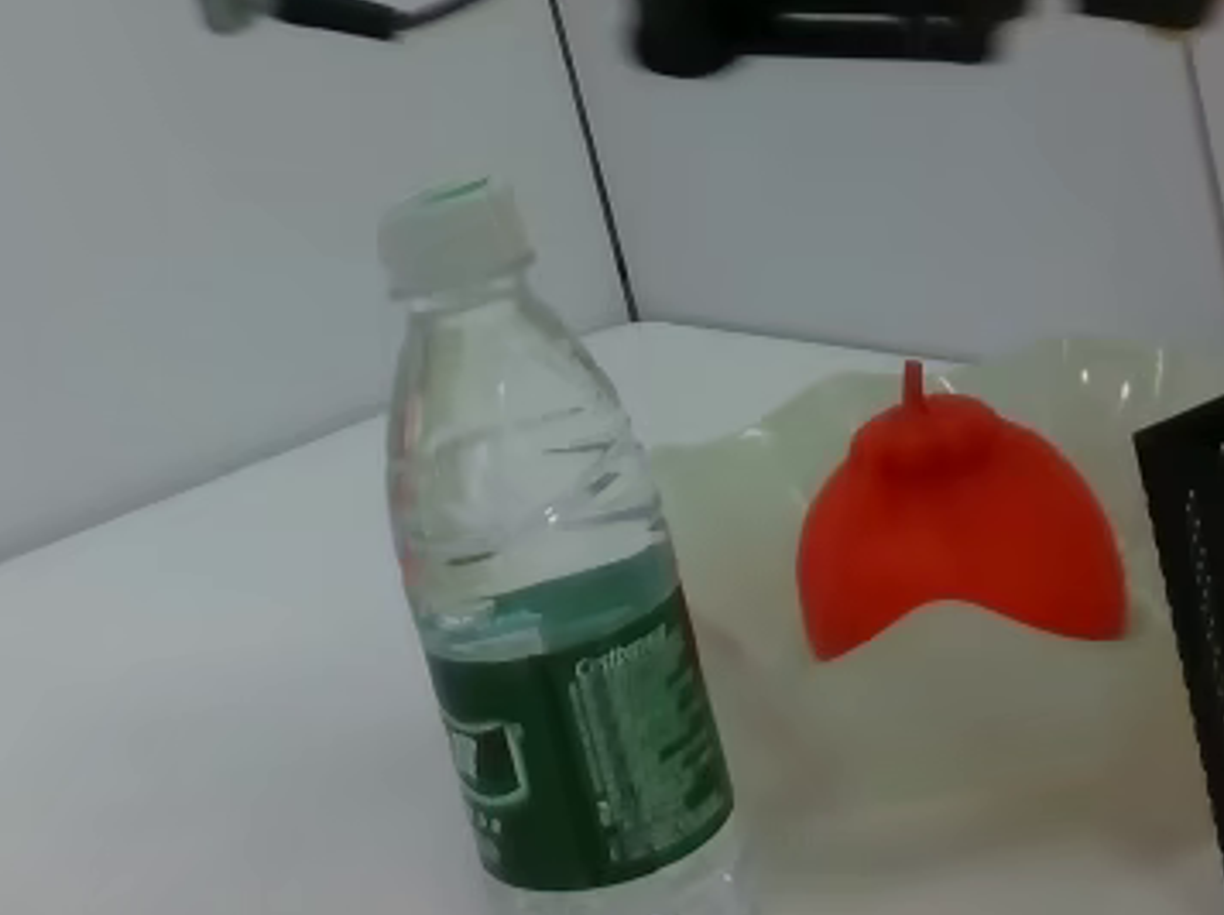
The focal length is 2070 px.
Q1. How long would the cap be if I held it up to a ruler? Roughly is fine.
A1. The physical length of the cap comes to roughly 3 centimetres.

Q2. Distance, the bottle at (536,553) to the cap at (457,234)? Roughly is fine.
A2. The Euclidean distance from the bottle at (536,553) to the cap at (457,234) measures 7 centimetres.

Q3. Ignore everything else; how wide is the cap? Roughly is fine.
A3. The physical width of the cap comes out to 2 centimetres.

